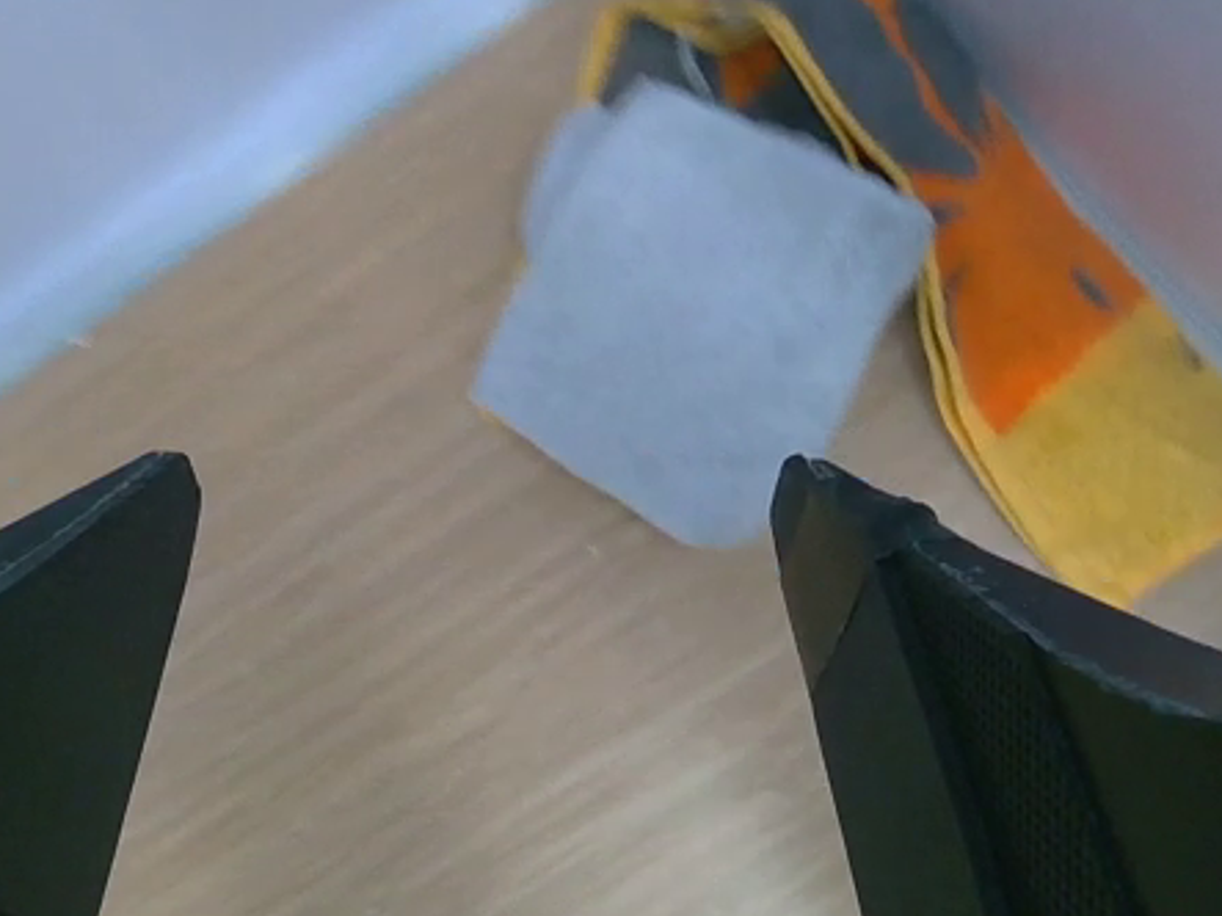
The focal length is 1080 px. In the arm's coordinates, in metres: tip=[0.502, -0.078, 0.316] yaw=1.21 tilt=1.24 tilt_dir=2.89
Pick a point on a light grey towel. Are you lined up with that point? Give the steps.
Light grey towel: at (718, 274)
Spot straight below the gripper: (710, 640)
Offset right in the image: about 0.014 m
Offset up in the image: about 0.138 m
Image right, in the arm's axes = (cos(yaw), sin(yaw)) = (cos(1.21), sin(1.21)) = (0.353, 0.936)
Image up, in the arm's axes = (-sin(yaw), cos(yaw)) = (-0.936, 0.353)
Move = offset right * image right + offset up * image up = 0.014 * (0.353, 0.936) + 0.138 * (-0.936, 0.353) = (-0.124, 0.062) m
Goal = tip + move = (0.502, -0.078) + (-0.124, 0.062) = (0.378, -0.016) m
Distance to move = sqrt((-0.124)^2 + 0.062^2) = 0.139 m
Lined up (within 0.02 m)? 0.139 >= 0.02, so no
